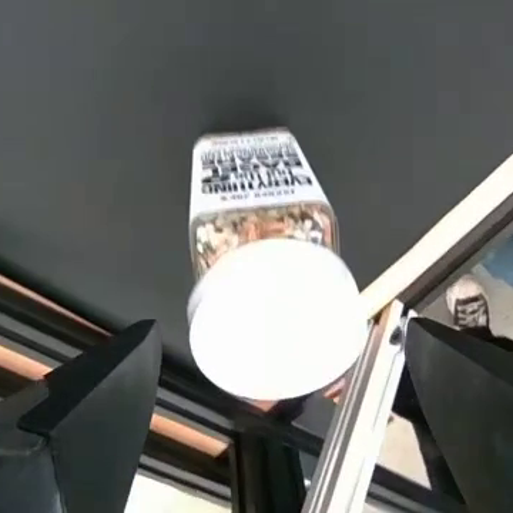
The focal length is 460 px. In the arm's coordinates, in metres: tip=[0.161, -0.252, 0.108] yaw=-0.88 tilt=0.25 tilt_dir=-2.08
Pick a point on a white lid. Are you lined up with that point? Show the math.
White lid: at (272, 317)
Spot straight below the gripper: (272, 323)
Gap right in the image ≈ 0.000 m
Gap up in the image ≈ 0.001 m
Image right, in the arm's axes = (cos(yaw), sin(yaw)) = (cos(-0.88), sin(-0.88)) = (0.637, -0.771)
Image up, in the arm's axes = (-sin(yaw), cos(yaw)) = (0.771, 0.637)
Move = gap right · image right + gap up · image up = 0.000 · (0.637, -0.771) + 0.001 · (0.771, 0.637) = (0.001, 0.001) m
Target = tip + move = (0.161, -0.252) + (0.001, 0.001) = (0.162, -0.251) m
Length of the move = √(0.001² + 0.001²) = 0.001 m
Lined up (within 0.02 m)? 0.001 < 0.02, so yes
